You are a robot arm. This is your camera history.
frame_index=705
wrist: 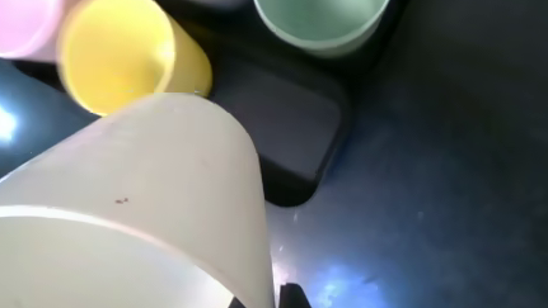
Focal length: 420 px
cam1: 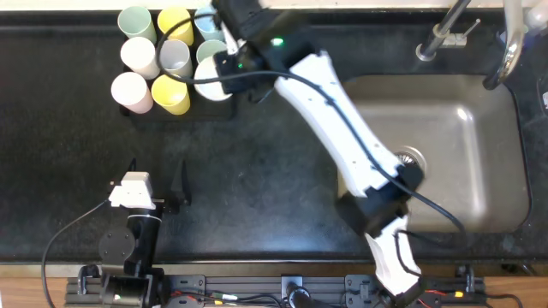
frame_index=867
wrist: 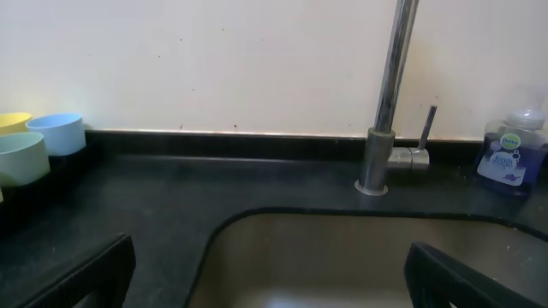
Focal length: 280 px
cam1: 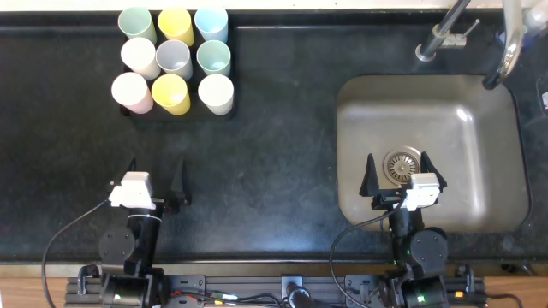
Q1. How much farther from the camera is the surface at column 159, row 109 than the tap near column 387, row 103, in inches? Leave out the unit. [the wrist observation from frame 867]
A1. 4.9

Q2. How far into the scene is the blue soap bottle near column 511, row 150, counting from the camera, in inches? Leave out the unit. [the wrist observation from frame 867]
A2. 15.9

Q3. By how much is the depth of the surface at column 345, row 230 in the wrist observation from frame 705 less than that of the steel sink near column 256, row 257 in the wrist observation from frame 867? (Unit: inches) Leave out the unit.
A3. 2.6

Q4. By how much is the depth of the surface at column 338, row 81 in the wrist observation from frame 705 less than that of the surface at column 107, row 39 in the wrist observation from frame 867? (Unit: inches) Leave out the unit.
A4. 6.1

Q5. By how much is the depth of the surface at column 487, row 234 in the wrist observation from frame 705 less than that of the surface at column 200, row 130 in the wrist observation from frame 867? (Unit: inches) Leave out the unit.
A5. 9.2

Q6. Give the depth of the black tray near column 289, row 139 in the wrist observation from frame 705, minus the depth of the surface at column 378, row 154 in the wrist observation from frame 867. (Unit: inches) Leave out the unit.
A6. -3.7

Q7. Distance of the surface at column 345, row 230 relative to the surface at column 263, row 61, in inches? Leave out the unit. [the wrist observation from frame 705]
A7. 5.2

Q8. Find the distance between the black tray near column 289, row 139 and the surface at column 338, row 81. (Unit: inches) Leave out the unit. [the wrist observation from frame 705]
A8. 2.1

